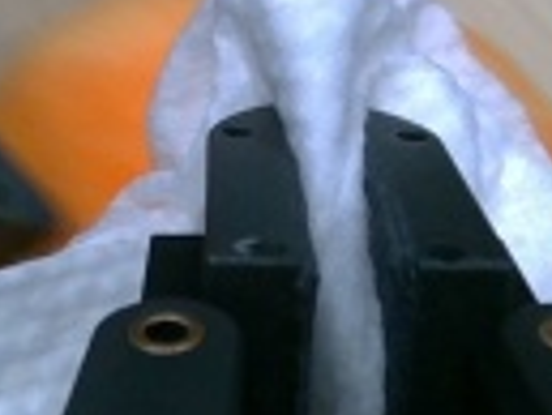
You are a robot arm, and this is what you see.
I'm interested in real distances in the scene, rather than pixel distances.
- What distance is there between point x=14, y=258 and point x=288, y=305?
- About 48 mm.
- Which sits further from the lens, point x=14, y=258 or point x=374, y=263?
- That's point x=14, y=258.
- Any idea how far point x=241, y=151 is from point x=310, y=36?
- Around 18 mm.
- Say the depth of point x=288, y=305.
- Depth: 73 mm.
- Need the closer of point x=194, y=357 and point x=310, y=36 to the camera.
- Point x=194, y=357 sits closer.
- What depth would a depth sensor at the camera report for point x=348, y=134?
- 97 mm from the camera.
